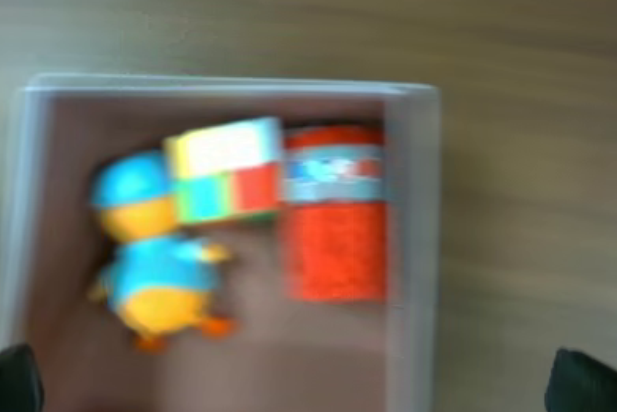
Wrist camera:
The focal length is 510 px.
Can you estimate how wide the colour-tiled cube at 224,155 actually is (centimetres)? About 6.0 centimetres across.
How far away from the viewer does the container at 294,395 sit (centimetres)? It's 31.1 centimetres away.
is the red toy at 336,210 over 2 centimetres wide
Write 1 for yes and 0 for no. 1
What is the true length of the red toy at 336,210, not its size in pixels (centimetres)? I'd guess 8.9 centimetres.
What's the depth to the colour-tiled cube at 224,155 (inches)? 11.0 inches from the camera.
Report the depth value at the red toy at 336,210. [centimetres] Looks like 25.3 centimetres.
